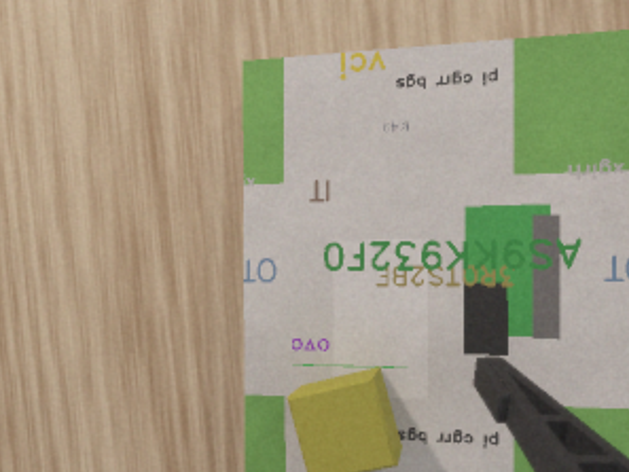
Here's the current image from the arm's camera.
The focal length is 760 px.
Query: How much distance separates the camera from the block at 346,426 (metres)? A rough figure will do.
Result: Around 0.24 m
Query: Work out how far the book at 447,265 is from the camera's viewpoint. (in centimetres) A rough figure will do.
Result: Around 27 cm
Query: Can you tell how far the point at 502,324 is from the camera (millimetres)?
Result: Around 266 mm
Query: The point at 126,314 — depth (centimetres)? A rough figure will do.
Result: Around 31 cm
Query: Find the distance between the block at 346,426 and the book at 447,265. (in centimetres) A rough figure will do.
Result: Around 7 cm
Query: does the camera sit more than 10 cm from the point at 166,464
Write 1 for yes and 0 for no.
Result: 1
